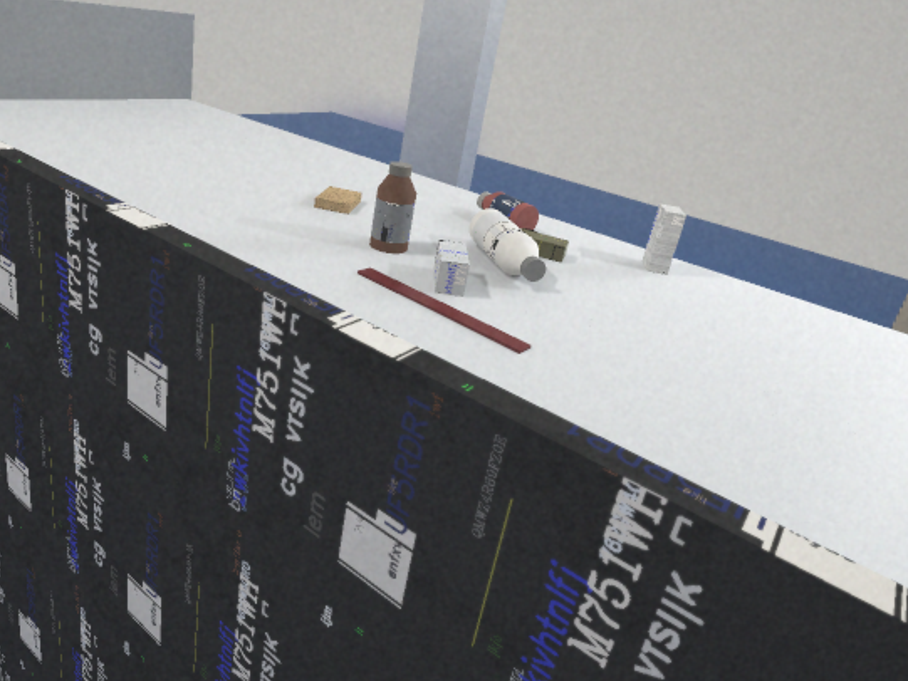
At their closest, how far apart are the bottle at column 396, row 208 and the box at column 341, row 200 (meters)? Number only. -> 0.111
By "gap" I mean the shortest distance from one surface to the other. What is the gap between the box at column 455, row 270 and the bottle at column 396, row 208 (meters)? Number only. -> 0.061
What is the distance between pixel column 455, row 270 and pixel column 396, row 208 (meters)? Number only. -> 0.141
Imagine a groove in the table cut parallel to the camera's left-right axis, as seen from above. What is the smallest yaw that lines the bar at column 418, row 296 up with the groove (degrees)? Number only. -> 38
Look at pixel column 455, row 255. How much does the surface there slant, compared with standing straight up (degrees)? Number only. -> 88
